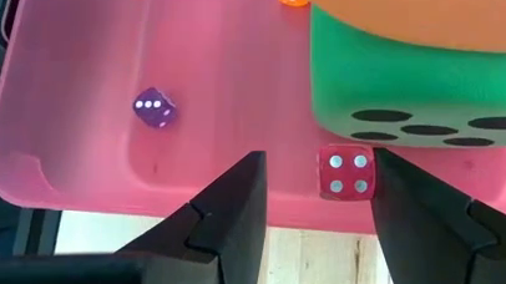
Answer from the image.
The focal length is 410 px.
<question>Scanning the image like a line of Arabic text, which would you come to first, the small red die located at column 345, row 161 or the tiny purple die located at column 155, row 107?
A. the tiny purple die
B. the small red die</question>
<answer>B</answer>
<question>If you number the objects in this photo along a horizontal line so that the tiny purple die located at column 155, row 107 gets a smaller number than the small red die located at column 345, row 161, do you start counting from the left or right?
A. left
B. right</question>
<answer>A</answer>
<question>Towing the small red die located at column 345, row 161 and the tiny purple die located at column 155, row 107 away from the lens together, is the tiny purple die located at column 155, row 107 the trailing one?
A. no
B. yes</question>
<answer>A</answer>
